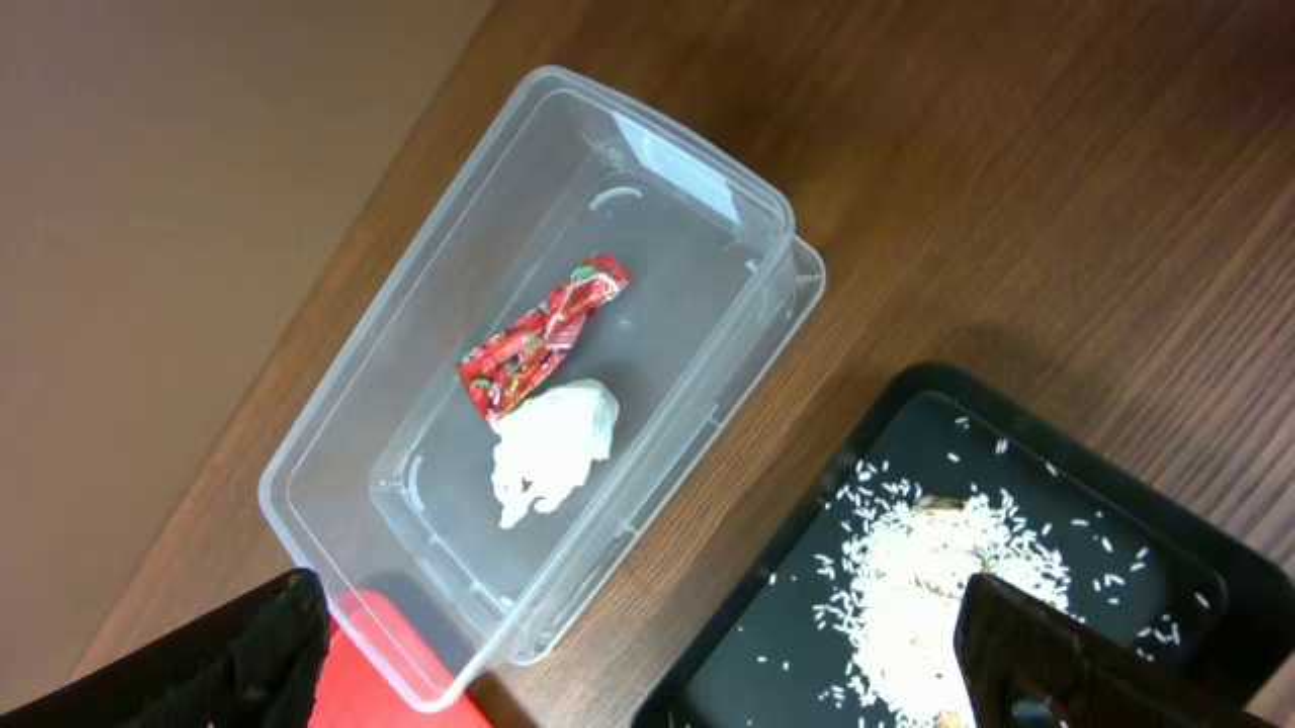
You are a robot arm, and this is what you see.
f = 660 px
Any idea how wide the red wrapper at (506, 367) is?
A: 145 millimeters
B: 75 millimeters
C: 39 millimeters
C: 39 millimeters
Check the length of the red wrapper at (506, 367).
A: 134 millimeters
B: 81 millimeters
A: 134 millimeters
